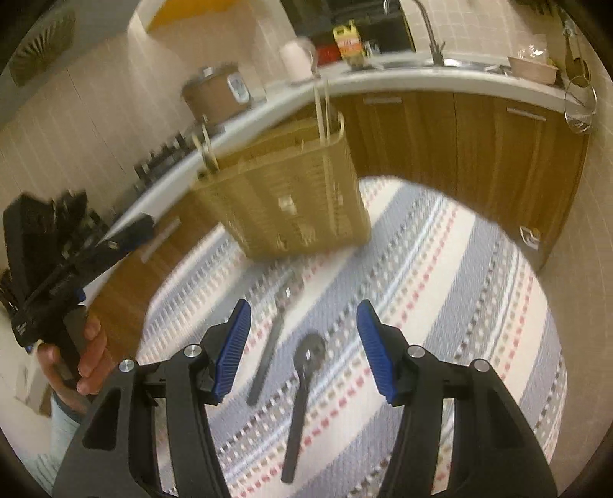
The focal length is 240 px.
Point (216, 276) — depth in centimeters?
36.2 cm.

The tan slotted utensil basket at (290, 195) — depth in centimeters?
24.5 cm.

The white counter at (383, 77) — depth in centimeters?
58.6 cm.

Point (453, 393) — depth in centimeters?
6.1 cm.

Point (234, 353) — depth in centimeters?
9.0 cm.

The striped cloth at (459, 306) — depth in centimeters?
19.9 cm.

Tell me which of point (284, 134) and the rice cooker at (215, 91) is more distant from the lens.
The rice cooker at (215, 91).

